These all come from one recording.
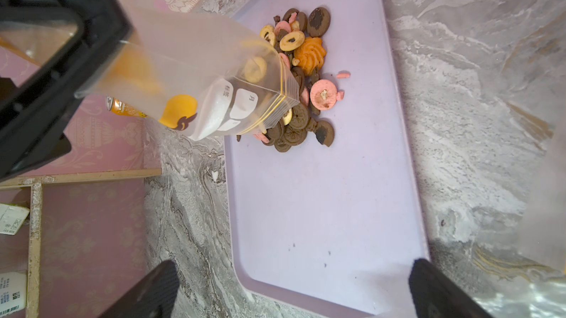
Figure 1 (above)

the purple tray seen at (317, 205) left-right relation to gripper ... right
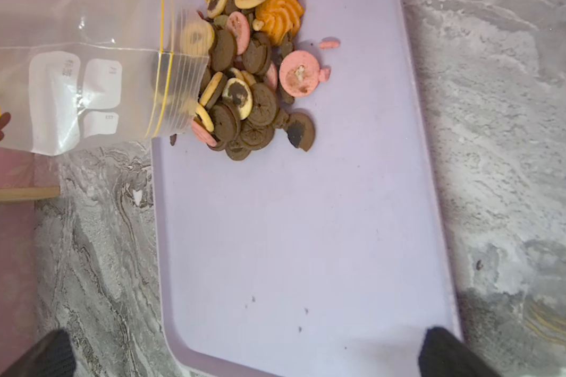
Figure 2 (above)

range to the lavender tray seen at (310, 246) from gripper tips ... 168 millimetres
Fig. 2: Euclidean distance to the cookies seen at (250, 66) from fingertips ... 209 millimetres
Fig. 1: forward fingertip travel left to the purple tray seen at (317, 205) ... 148 millimetres
